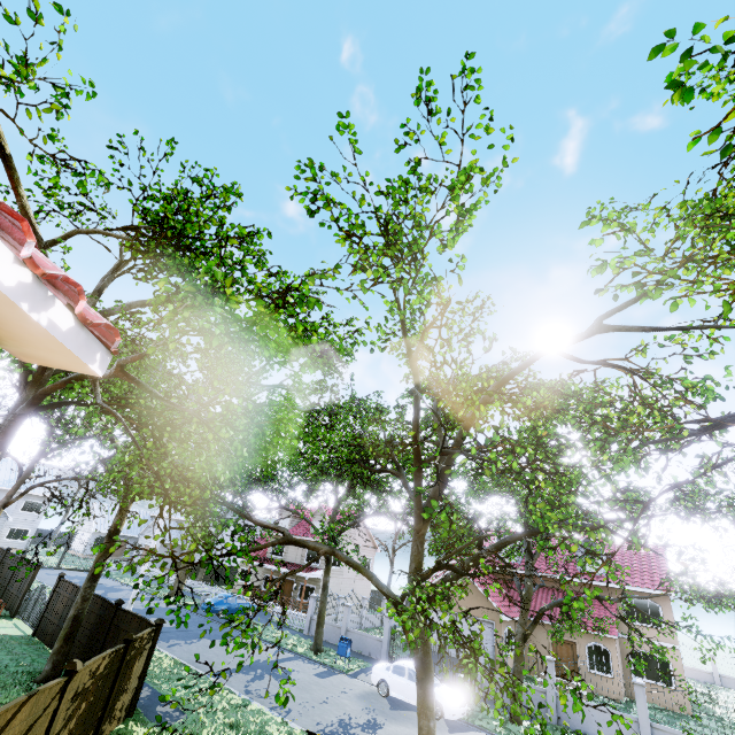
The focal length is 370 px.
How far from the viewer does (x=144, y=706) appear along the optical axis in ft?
41.3

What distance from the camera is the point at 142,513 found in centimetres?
5528

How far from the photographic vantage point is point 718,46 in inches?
104

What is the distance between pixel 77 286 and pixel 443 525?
4.68 metres

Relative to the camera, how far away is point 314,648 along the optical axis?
2262cm

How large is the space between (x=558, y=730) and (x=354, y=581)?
22.7 metres

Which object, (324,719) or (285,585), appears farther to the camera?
(285,585)

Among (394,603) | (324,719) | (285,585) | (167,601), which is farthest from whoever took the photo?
(285,585)

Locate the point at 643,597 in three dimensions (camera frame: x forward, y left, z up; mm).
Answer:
(15805, -11878, -9903)

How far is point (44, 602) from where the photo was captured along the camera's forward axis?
59.8 ft

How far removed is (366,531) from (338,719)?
25393 mm

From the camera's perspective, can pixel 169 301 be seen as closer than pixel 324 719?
Yes

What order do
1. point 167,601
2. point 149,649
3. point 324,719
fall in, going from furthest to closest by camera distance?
point 324,719
point 149,649
point 167,601

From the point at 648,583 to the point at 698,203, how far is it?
28820 mm

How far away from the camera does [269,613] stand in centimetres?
3133

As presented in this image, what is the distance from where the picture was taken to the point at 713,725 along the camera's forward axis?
66.2 feet

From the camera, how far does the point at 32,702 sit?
6.84 metres

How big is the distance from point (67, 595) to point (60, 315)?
21.9 metres

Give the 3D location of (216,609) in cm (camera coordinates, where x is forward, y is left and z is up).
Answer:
(2744, 1128, -1805)

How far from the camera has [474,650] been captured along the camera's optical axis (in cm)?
632

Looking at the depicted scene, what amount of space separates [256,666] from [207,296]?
22264mm

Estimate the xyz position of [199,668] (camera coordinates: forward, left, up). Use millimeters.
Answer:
(17172, 7861, -14086)

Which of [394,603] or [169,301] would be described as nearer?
[169,301]
